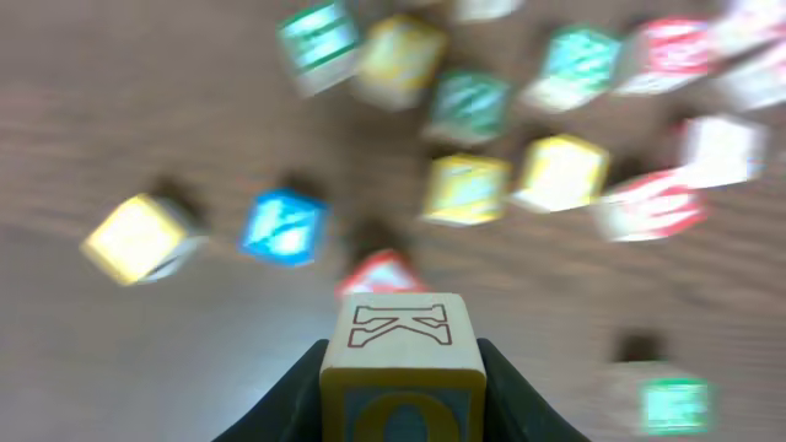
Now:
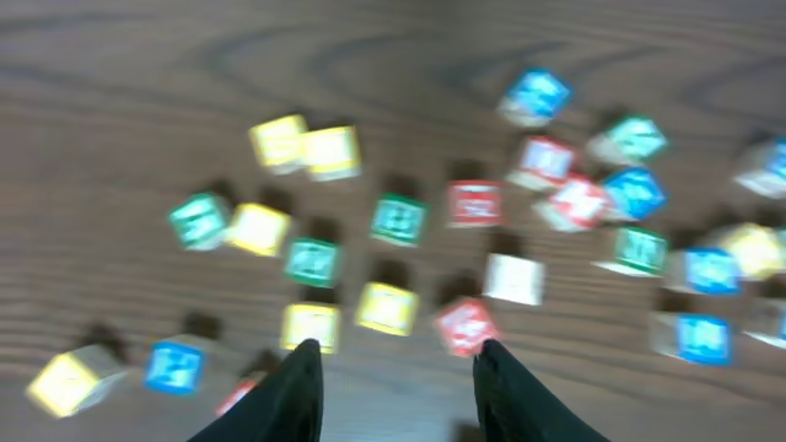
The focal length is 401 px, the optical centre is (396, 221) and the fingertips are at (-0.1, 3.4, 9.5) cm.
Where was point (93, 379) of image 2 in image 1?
[177, 233]
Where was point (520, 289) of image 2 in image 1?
[730, 160]
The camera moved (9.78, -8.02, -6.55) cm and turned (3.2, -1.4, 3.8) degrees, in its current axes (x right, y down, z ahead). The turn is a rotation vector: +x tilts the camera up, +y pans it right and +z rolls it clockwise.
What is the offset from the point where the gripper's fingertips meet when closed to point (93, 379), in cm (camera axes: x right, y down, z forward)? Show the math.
Same point in image 1: (177, 233)
Lens distortion: small
With the camera's turn undone = (177, 233) rotated by (-3.2, 1.4, -3.8) degrees = (191, 269)
Shift in y = 269 - 379 = -110 px
Pixels from centre = 269 - 221 = 48 px
Depth = (focal length × move down - pixels from centre × move ahead) / shift = (401 × (-8.02) - 48 × (-6.55)) / (-110) = (-3216.02 - (-314.4)) / (-110) = -2901.62 / (-110) = 26.4 cm
Right of the camera ≈ -20.2 cm
Down from the camera ≈ 10.7 cm
From the fingertips = (right, down, depth) - fingertips = (-20.2, 10.7, 26.4) - (-0.1, 3.4, 9.5) = (-20.1, 7.3, 16.9) cm
Between the fingers? no
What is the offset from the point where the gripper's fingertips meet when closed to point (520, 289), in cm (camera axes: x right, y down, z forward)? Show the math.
Same point in image 1: (730, 160)
Lens distortion: small
With the camera's turn undone = (730, 160) rotated by (-3.2, 1.4, -3.8) degrees = (740, 159)
Shift in x = 740 - 520 = 220 px
Pixels from centre = 740 - 396 = 344 px
Depth = (focal length × move right - pixels from centre × move ahead) / shift = (401 × 9.78 - 344 × (-6.55)) / 220 = (3921.78 - (-2253.2)) / 220 = 6174.98 / 220 = 28.1 cm
Right of the camera = (x - centre x) × depth / focal length = (520 - 396) × 28.1 / 401 = 8.7 cm
Down from the camera = (y - centre y) × depth / focal length = (289 - 221) × 28.1 / 401 = 4.8 cm
From the fingertips = (right, down, depth) - fingertips = (8.7, 4.8, 28.1) - (-0.1, 3.4, 9.5) = (8.8, 1.4, 18.6) cm
Between the fingers? no
